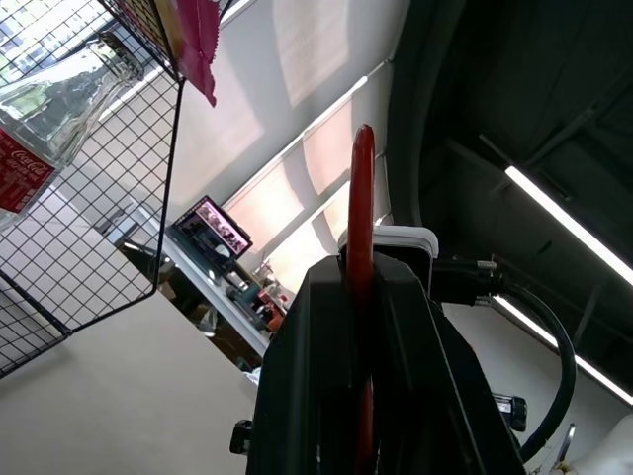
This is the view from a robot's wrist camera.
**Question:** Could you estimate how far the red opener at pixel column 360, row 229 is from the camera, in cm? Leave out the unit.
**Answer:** 7.7

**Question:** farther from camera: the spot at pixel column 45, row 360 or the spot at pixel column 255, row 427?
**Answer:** spot at pixel column 45, row 360

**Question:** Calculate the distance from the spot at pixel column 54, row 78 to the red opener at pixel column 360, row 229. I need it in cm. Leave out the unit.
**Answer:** 20.8

